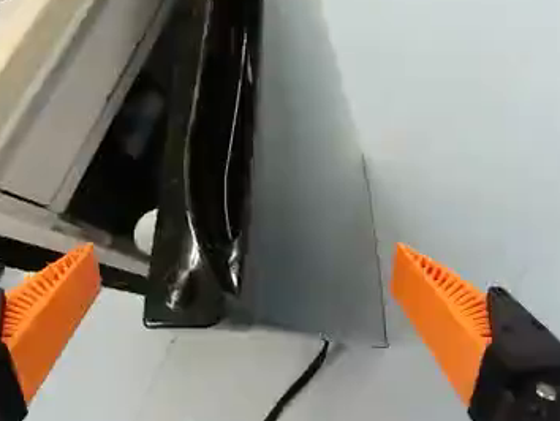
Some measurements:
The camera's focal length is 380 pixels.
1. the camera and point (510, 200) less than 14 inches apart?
No
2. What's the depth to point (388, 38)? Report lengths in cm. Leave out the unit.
107.9
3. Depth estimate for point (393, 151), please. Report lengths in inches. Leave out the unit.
38.0
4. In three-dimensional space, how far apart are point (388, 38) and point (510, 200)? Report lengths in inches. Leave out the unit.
21.8
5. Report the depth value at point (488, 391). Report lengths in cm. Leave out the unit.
12.4
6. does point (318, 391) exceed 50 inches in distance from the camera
No
